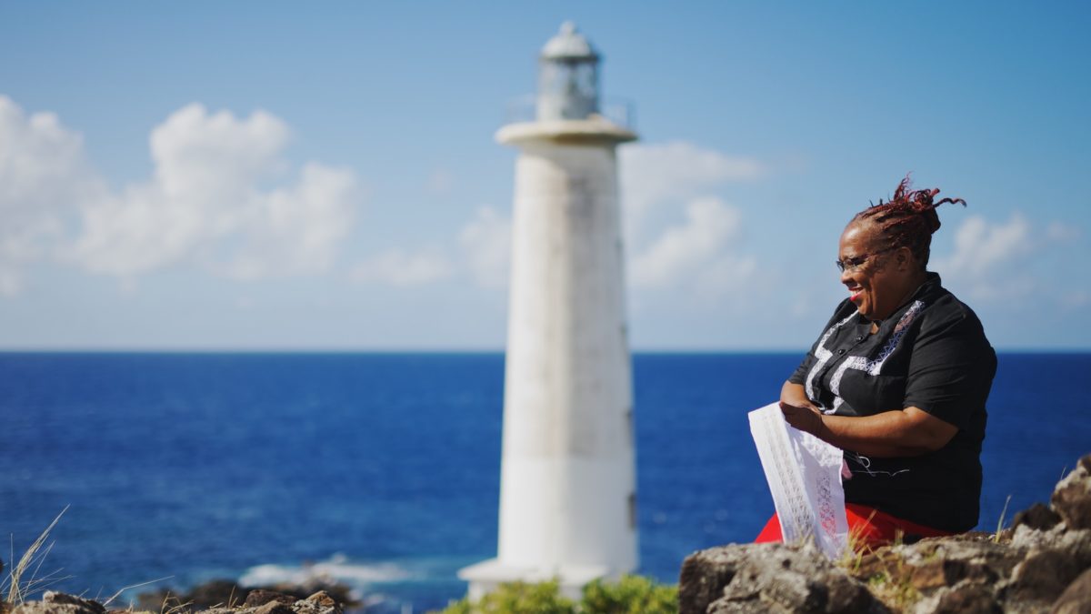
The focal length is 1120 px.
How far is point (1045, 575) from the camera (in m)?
3.268
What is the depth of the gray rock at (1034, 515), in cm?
349.4
